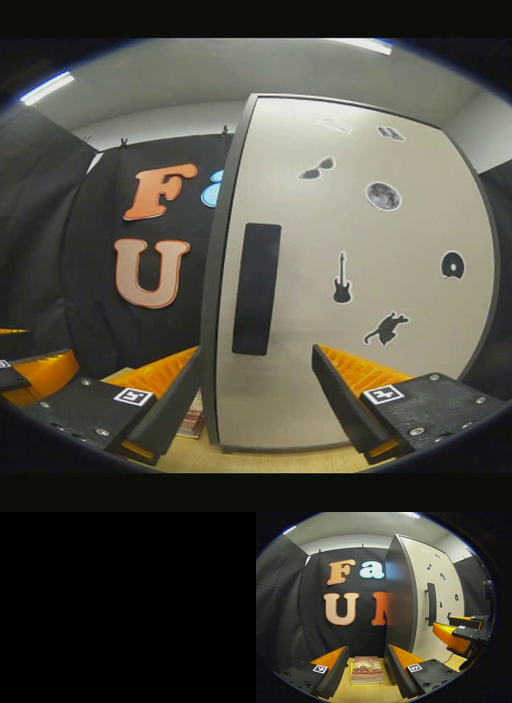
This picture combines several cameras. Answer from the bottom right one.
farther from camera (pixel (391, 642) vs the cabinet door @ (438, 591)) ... pixel (391, 642)
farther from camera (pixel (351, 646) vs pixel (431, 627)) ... pixel (351, 646)
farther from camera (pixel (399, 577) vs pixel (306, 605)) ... pixel (306, 605)
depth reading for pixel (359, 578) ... 0.676 m
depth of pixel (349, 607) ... 0.633 m
